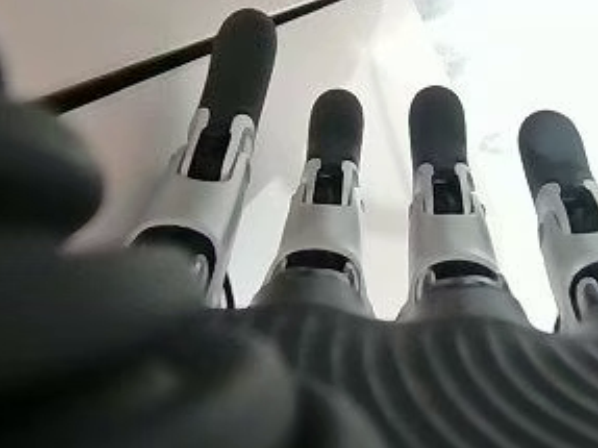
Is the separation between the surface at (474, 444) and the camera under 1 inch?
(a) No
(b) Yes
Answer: a
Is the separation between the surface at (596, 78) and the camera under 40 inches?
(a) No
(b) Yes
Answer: b
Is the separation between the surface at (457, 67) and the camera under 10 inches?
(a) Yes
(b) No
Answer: b
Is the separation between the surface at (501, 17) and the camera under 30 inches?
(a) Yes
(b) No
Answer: a
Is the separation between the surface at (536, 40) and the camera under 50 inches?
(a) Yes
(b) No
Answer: a
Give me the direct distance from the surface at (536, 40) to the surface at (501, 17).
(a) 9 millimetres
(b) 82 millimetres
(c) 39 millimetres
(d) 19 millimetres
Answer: c
